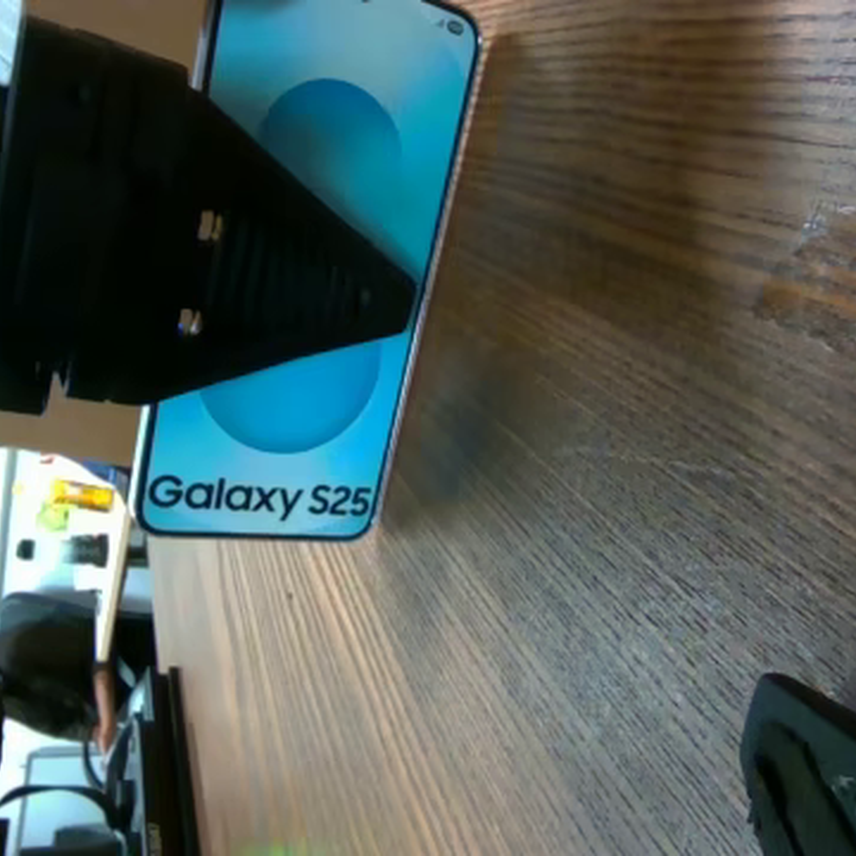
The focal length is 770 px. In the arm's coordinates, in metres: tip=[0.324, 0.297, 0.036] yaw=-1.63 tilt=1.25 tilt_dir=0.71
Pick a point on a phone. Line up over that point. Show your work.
Phone: at (338, 74)
Going straight down, the gripper lands at: (690, 705)
Gap right in the image ~ -0.044 m
Gap up in the image ~ 0.139 m
Image right, in the arm's axes = (cos(yaw), sin(yaw)) = (cos(-1.63), sin(-1.63)) = (-0.059, -0.998)
Image up, in the arm's axes = (-sin(yaw), cos(yaw)) = (0.998, -0.059)
Move = gap right * image right + gap up * image up = -0.044 * (-0.059, -0.998) + 0.139 * (0.998, -0.059) = (0.141, 0.036) m
Goal = tip + move = (0.324, 0.297) + (0.141, 0.036) = (0.465, 0.333) m
Distance to move = sqrt(0.141**2 + 0.036**2) = 0.146 m
Lined up already (within 0.02 m)? 0.146 >= 0.02, so no
